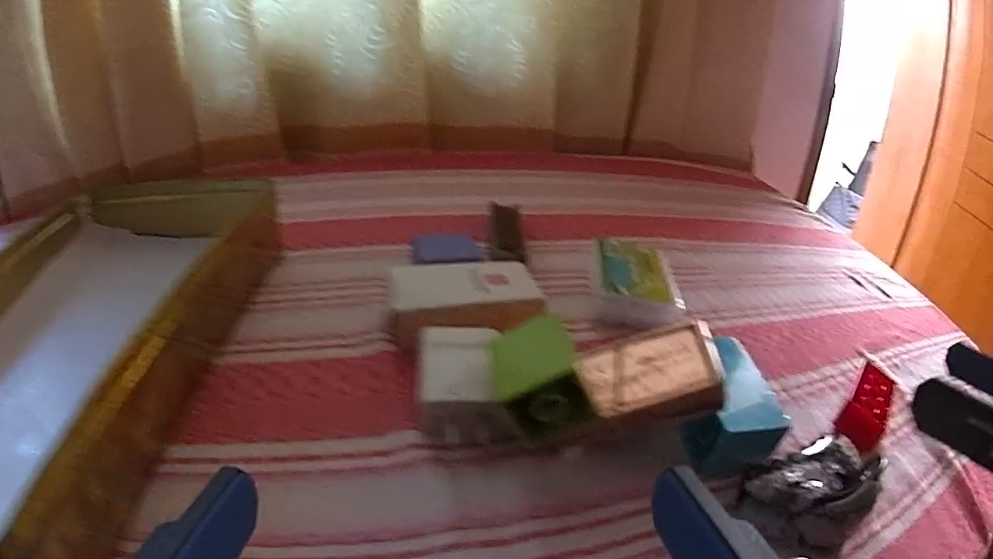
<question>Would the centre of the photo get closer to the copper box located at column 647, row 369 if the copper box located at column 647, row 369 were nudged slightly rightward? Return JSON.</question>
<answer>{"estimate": "no"}</answer>
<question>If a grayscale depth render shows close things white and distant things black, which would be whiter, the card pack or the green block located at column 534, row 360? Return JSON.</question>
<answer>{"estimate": "the green block"}</answer>
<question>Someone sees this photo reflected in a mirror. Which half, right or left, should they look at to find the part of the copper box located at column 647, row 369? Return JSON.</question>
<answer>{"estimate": "left"}</answer>
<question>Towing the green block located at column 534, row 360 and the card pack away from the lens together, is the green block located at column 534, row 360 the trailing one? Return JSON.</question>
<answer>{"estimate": "yes"}</answer>
